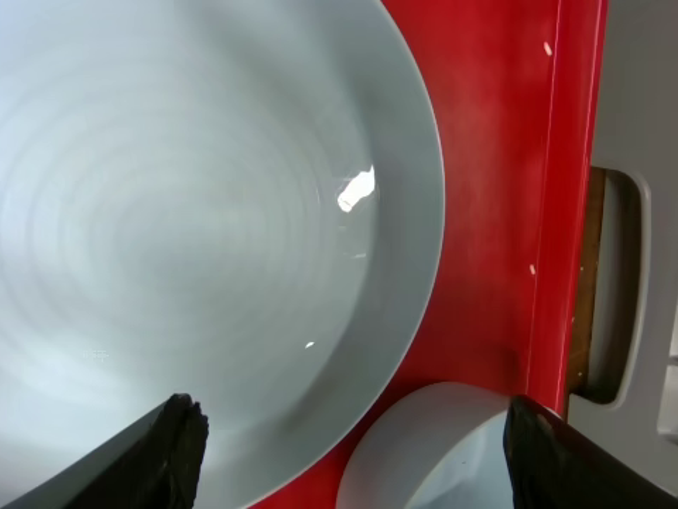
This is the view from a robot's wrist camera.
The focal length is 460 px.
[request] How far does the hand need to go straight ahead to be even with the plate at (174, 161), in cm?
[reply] Around 6.1 cm to go.
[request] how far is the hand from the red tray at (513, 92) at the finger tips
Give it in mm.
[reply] My estimate: 164 mm.
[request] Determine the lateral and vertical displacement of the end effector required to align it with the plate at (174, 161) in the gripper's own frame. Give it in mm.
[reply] Move 52 mm left and 38 mm up.
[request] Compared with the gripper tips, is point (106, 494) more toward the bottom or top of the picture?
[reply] Point (106, 494) is closer to the bottom edge than the gripper tips.
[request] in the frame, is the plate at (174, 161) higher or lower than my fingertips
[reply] The plate at (174, 161) is higher in the frame.
